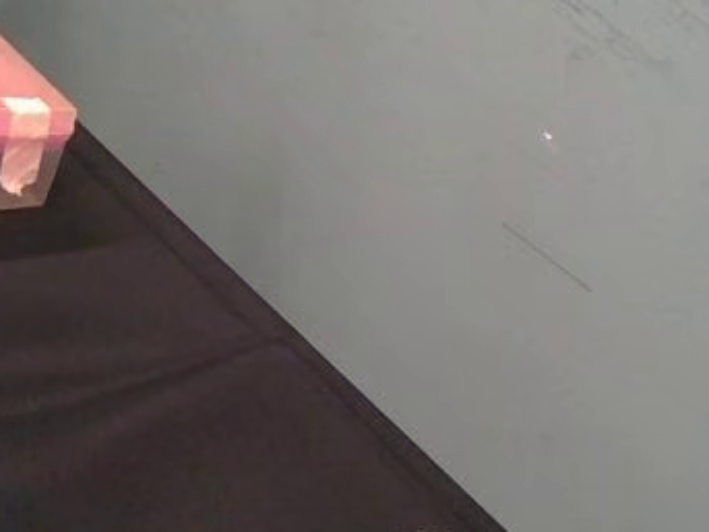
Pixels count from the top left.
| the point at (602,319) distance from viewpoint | 67.5 cm. |
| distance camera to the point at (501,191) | 70.6 cm. |
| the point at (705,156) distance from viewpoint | 60.5 cm. |
